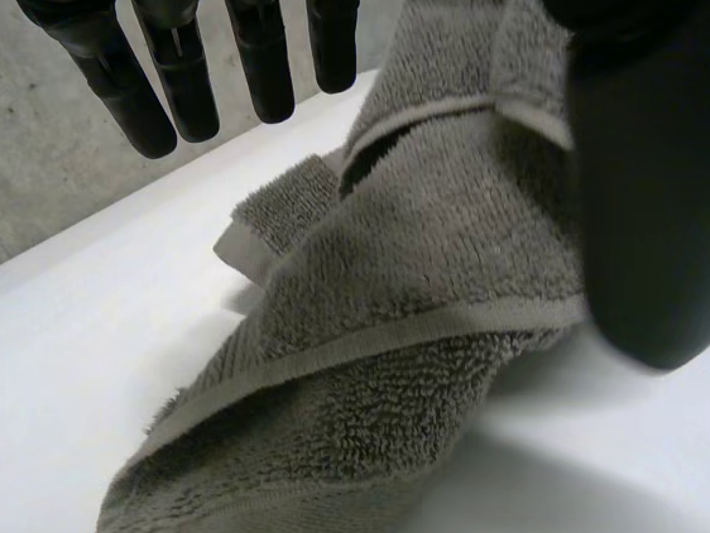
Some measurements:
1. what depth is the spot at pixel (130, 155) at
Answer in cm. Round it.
Somewhere near 67 cm.
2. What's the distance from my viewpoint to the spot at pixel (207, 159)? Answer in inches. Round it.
That's 28 in.
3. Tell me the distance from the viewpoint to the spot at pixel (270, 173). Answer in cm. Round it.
The depth is 59 cm.
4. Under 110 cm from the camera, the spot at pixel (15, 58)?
yep
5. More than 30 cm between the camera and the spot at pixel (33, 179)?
yep
